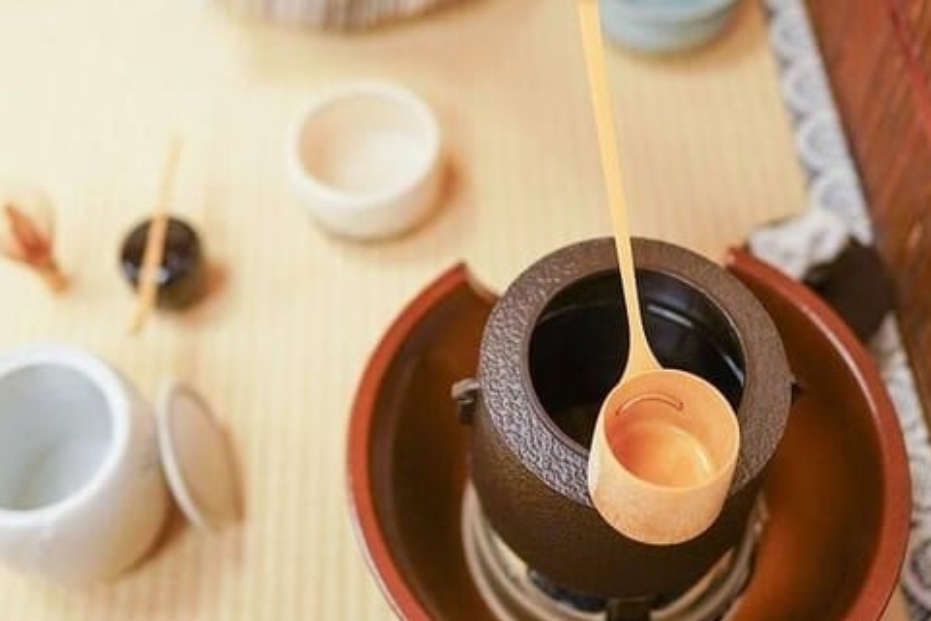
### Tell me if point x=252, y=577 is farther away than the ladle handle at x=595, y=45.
yes

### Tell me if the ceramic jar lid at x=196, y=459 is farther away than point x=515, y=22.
no

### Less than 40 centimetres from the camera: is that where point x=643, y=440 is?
no

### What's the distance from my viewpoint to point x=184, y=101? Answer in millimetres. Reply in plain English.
Point x=184, y=101 has a depth from the camera of 1390 millimetres.

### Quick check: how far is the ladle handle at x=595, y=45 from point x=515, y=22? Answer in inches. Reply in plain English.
The actual distance between the ladle handle at x=595, y=45 and point x=515, y=22 is close to 22.3 inches.

